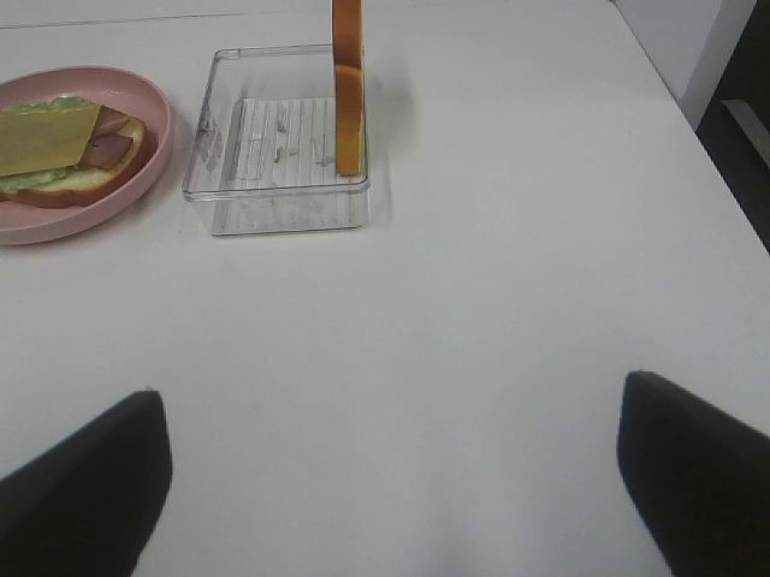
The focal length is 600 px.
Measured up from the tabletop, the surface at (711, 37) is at 62 mm.
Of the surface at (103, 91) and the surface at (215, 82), the surface at (103, 91) is lower.
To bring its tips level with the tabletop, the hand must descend 217 mm.
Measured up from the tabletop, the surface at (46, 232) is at 19 mm.
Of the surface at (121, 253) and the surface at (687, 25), the surface at (121, 253) is lower.
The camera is 329 mm above the tabletop.
